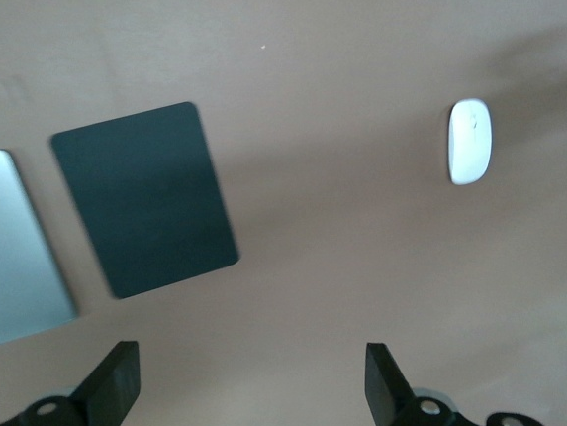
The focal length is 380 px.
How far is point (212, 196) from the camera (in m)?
0.468
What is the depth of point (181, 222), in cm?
46.6
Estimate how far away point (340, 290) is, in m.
0.545
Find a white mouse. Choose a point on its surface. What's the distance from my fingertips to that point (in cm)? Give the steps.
Where the fingertips would meet: pixel (253, 351), depth ≈ 16.4 cm
White mouse: pixel (470, 123), depth ≈ 50.7 cm
Ahead = object depth − fingertip depth = 50.7 − 16.4 = 34.3 cm
Right of the fingertips ≈ 26.7 cm
Down from the fingertips ≈ -17.3 cm
Total distance = √(ahead² + right² + down²) = √(34.3² + 26.7² + (-17.3)²) = 46.8 cm
